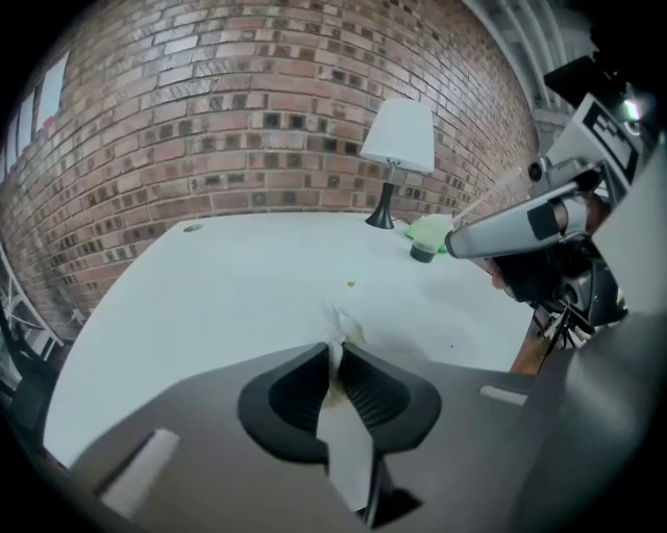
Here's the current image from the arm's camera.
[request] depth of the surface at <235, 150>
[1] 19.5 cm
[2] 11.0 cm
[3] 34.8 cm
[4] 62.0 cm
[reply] 3
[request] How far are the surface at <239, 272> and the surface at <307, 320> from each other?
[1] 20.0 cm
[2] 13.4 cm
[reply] 2
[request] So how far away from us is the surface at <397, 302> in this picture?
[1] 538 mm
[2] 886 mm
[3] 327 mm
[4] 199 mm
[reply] 4
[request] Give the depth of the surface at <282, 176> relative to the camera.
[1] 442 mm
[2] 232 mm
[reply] 1
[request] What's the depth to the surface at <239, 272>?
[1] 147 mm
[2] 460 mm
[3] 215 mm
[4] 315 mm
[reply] 3
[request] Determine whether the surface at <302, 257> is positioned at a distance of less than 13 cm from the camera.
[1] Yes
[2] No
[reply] 2
